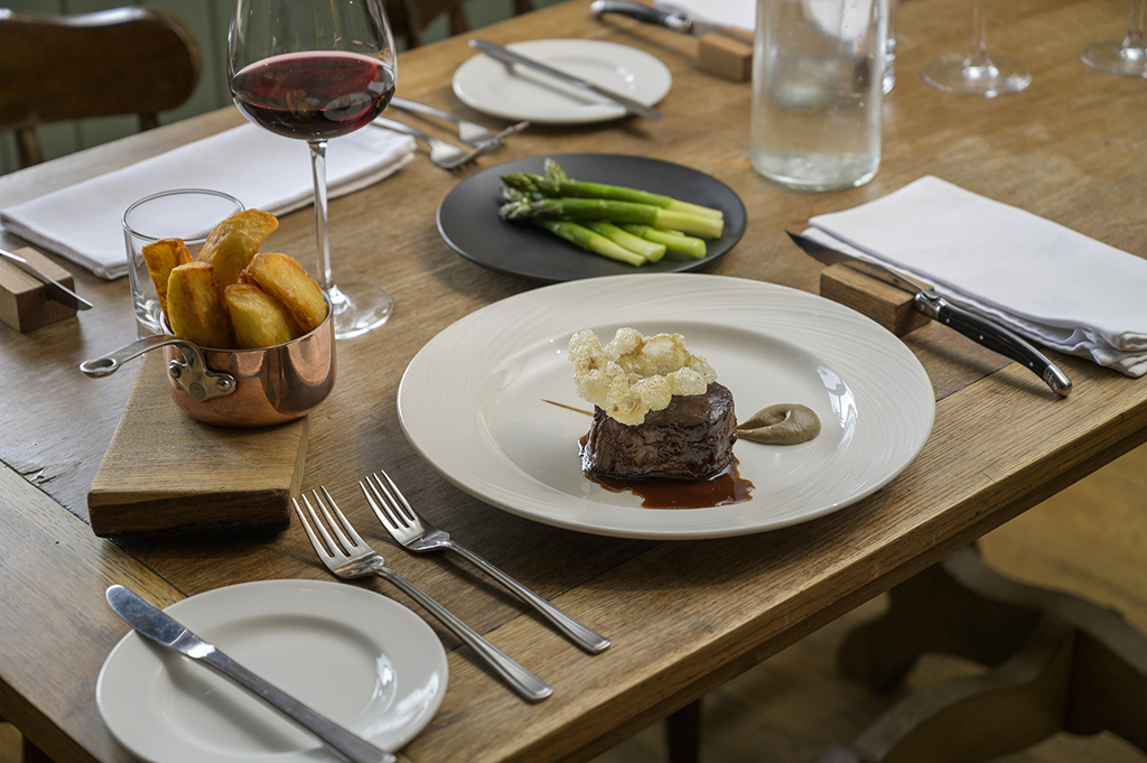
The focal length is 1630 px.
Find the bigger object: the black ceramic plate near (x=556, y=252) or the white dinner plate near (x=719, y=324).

The white dinner plate

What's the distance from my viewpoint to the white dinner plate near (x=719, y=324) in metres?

~0.998 m

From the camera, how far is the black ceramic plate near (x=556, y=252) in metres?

~1.116 m

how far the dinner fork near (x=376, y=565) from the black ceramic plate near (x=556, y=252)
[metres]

~0.350 m

